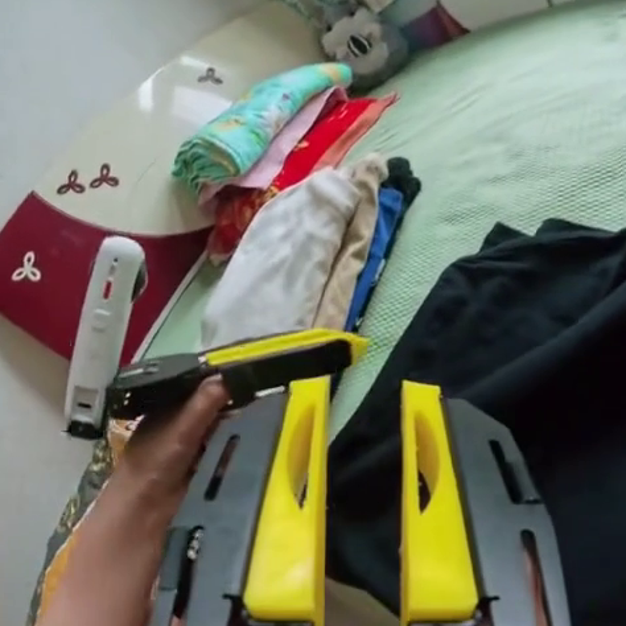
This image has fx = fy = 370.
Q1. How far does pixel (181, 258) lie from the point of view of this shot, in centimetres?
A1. 112.3 centimeters.

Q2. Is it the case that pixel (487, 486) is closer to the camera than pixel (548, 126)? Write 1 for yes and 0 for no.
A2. 1

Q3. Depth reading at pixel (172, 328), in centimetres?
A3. 100.2 centimeters.

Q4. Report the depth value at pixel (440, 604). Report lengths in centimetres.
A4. 4.8 centimeters.

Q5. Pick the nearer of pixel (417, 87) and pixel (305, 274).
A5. Pixel (305, 274).

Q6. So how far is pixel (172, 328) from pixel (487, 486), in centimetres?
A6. 102.6 centimeters.

